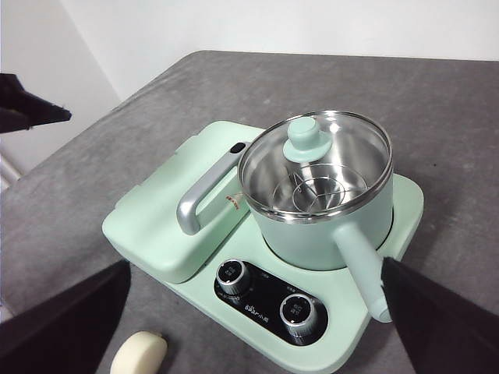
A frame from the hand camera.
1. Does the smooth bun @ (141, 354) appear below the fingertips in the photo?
yes
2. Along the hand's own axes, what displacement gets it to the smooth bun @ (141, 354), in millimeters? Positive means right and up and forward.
-122, -232, 182
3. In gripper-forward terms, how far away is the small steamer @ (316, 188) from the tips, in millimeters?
252
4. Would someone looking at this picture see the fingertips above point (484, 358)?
yes
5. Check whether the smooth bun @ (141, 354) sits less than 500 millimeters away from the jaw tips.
yes
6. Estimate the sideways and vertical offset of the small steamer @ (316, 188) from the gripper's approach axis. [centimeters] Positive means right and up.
6.6, -6.9
